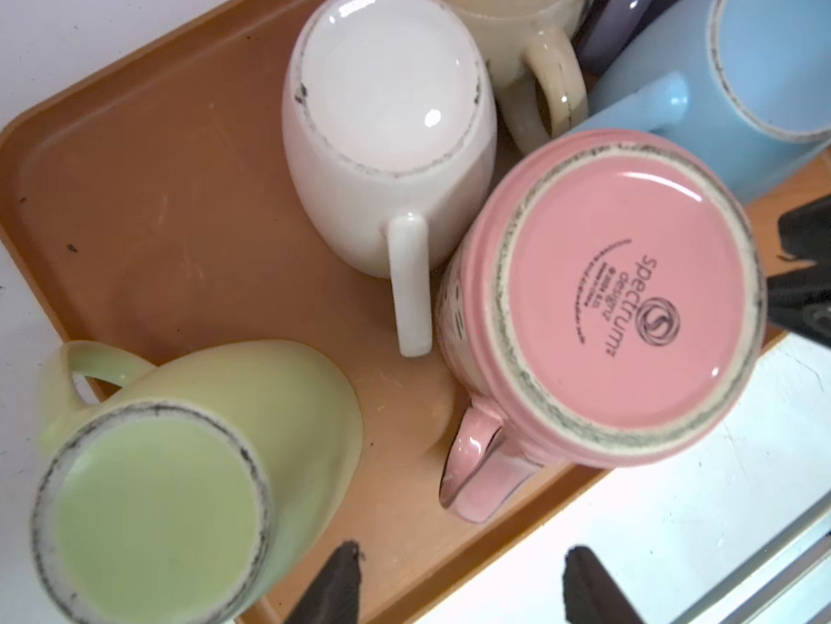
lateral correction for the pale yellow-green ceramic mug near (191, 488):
Left.
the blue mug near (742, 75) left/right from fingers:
Right 9.1 centimetres.
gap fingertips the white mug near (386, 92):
11.6 centimetres.
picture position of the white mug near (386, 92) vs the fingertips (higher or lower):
Higher.
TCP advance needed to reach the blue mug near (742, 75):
10.3 centimetres.
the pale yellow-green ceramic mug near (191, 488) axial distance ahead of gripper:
2.3 centimetres.
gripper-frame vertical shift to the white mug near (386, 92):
Up 8.1 centimetres.
